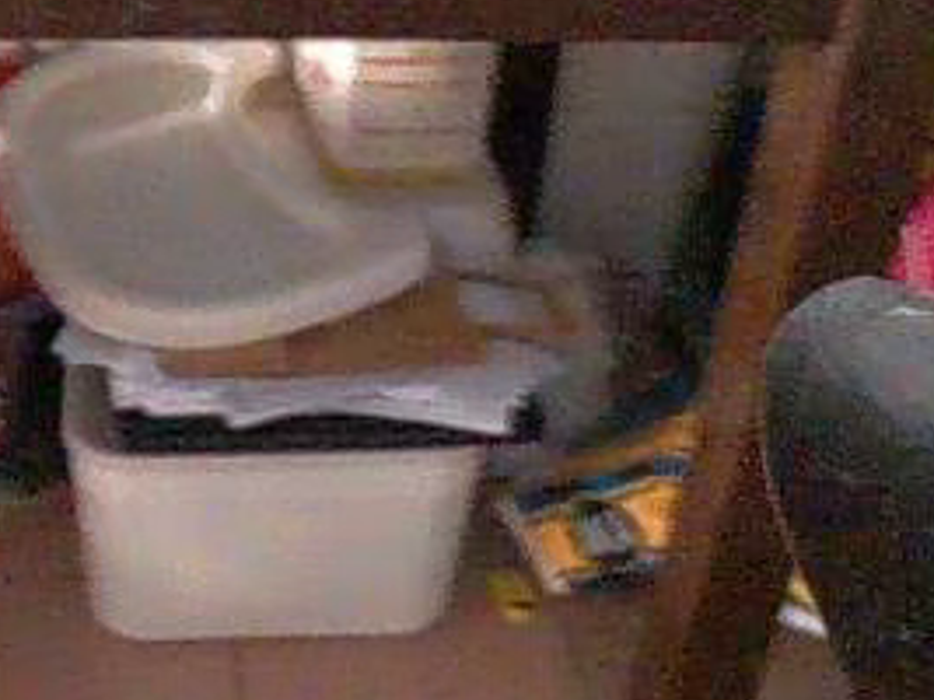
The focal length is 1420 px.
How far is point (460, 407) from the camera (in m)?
1.059
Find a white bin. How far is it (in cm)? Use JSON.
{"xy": [313, 540], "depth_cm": 110.2}
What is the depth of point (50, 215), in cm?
115.9
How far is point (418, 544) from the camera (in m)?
1.114
